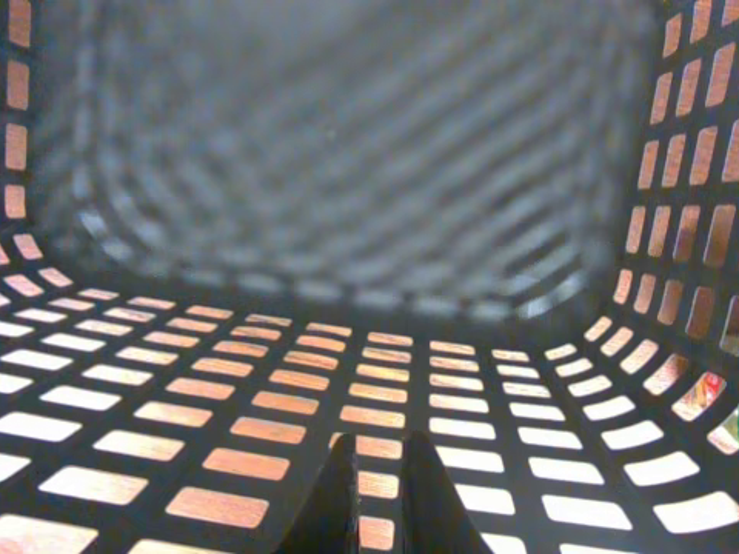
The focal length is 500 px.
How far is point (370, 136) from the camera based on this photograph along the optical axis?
30.5 cm

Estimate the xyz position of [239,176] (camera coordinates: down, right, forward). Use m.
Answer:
(-0.063, -0.081, 0.316)

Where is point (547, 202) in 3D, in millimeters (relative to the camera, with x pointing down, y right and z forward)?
(-45, 109, 300)

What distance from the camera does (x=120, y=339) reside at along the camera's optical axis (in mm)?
265

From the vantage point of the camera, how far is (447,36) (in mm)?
293

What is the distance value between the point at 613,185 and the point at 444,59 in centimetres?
12.6

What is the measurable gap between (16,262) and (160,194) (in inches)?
3.58

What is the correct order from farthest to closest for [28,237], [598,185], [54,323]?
[28,237]
[598,185]
[54,323]

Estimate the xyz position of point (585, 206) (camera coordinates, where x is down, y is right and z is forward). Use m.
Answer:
(-0.042, 0.132, 0.297)

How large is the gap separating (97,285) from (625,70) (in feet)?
1.150

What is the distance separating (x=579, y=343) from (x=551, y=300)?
0.100ft

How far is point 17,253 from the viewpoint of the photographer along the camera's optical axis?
307 mm

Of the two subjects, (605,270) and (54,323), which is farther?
(605,270)

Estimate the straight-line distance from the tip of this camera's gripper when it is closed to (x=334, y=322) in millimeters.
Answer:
229

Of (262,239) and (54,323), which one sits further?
(262,239)

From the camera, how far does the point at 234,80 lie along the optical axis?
0.309 m

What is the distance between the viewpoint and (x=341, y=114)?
30.5 cm

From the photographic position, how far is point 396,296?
1.037 ft

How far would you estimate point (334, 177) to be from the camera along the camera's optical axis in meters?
0.311

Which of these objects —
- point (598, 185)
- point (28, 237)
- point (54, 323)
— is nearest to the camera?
point (54, 323)

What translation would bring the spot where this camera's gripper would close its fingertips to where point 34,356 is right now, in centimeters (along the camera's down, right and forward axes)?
(0.2, -15.8, 14.0)

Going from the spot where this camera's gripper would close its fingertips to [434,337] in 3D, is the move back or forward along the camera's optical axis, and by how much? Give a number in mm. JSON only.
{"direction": "forward", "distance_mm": 218}

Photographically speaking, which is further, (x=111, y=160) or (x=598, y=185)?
(x=111, y=160)

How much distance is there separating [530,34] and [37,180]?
0.320 m

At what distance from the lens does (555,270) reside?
30.4 centimetres

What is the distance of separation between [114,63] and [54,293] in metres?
0.146

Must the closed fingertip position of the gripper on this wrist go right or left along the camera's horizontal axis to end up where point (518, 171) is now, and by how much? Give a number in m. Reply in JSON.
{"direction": "right", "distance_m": 0.087}
